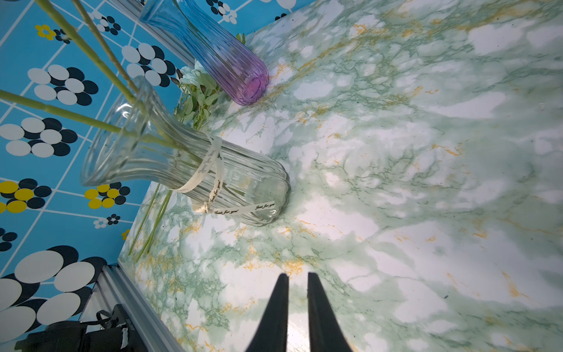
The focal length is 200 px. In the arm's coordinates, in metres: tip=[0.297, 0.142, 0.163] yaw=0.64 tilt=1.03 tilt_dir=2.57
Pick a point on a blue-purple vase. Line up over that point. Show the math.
Blue-purple vase: at (213, 52)
Where the gripper would land: (365, 281)
Offset right in the image: about -0.194 m
Offset up in the image: about 0.353 m
Image right, in the arm's axes = (cos(yaw), sin(yaw)) = (cos(0.64), sin(0.64)) = (0.802, 0.597)
Image up, in the arm's axes = (-sin(yaw), cos(yaw)) = (-0.597, 0.802)
Move = offset right * image right + offset up * image up = -0.194 * (0.802, 0.597) + 0.353 * (-0.597, 0.802) = (-0.366, 0.167) m
Target = tip + move = (0.297, 0.142) + (-0.366, 0.167) = (-0.069, 0.309) m
Length of the move = sqrt((-0.366)^2 + 0.167^2) = 0.402 m
Already lined up (within 0.02 m)? 0.402 >= 0.02, so no
